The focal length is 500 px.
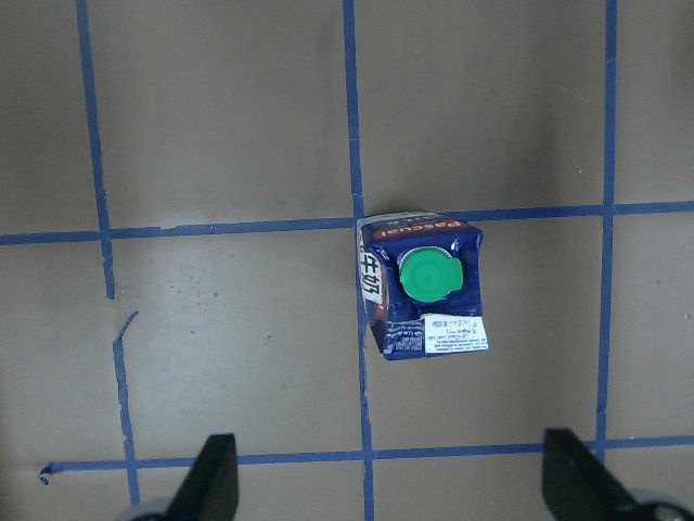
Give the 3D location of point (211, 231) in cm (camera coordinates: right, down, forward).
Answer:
(-13.2, -2.8, 48.7)

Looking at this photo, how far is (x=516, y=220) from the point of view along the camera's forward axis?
1.587 ft

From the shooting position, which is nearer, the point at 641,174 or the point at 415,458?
the point at 641,174

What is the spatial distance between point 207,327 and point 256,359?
2.29 inches

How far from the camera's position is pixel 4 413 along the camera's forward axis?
51.6 centimetres

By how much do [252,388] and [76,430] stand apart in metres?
0.189

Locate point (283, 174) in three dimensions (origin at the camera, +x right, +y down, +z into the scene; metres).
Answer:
(-0.062, -0.082, 0.479)

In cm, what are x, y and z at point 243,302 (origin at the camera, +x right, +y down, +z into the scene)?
(-10.4, 4.1, 49.7)

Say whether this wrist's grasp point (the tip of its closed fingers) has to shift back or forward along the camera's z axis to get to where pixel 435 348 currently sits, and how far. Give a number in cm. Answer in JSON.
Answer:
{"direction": "forward", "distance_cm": 13.9}

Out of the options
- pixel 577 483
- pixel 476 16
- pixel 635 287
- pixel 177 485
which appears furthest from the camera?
pixel 177 485

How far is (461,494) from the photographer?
1.726 feet

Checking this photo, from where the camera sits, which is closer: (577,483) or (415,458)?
(577,483)

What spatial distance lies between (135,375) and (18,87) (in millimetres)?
295

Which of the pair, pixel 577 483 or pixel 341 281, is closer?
pixel 577 483

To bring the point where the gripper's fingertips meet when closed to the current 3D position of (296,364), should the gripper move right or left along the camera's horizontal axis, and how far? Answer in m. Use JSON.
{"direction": "left", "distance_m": 0.065}

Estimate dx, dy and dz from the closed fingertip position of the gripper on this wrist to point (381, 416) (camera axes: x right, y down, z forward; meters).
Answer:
(0.021, 0.101, 0.354)

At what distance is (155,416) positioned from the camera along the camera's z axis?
515 mm

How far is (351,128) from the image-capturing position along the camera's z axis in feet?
1.548

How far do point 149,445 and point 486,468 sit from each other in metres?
0.349

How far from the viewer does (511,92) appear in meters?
0.466

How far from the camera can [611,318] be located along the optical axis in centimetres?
49.7

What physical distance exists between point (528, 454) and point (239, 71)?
0.474 metres

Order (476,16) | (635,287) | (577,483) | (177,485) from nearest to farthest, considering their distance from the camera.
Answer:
(577,483), (476,16), (635,287), (177,485)

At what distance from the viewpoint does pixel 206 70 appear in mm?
465

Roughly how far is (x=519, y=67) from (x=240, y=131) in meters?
0.265

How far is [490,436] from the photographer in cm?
51.7

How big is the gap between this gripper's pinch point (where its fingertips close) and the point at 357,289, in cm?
33.6
